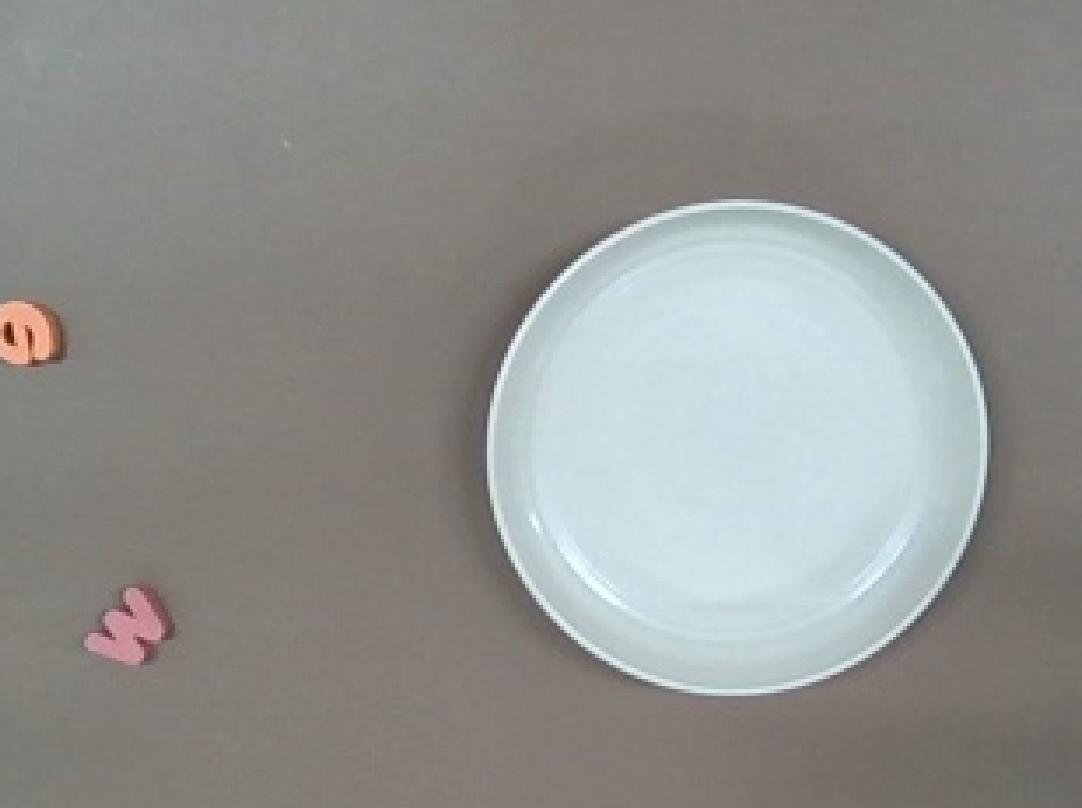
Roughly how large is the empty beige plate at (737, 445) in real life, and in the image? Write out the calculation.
Real size ~ 20.1 cm
Edge pixels: (484, 449), (992, 449)
Size in the image = 992 - 484 = 508 px
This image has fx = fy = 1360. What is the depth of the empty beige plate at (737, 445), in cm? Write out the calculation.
Depth = focal length * real size / size in the image = 1360 * 20.1 / 508 = 53.8 cm
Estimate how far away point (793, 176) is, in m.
0.54
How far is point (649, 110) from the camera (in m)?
0.53
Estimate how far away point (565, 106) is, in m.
0.53
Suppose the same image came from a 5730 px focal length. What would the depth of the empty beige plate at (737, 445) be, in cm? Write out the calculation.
Depth = focal length * real size / size in the image = 5730 * 20.1 / 508 = 226.7 cm
